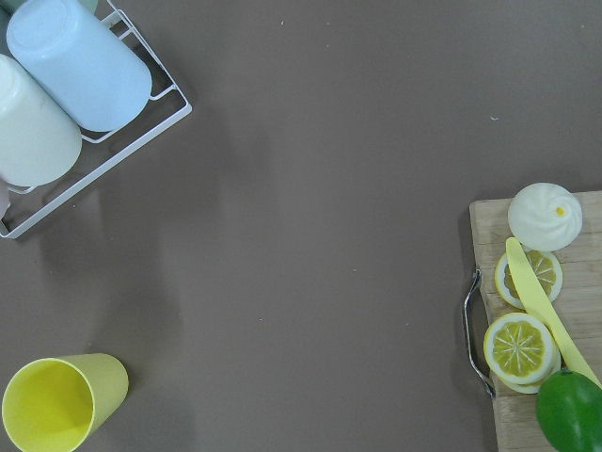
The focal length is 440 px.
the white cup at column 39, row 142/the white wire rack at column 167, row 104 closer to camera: the white cup
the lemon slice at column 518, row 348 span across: 2.3 inches
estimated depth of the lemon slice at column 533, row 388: 14.4 inches
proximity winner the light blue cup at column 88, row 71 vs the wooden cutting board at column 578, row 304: the light blue cup
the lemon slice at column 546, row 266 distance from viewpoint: 15.2 inches
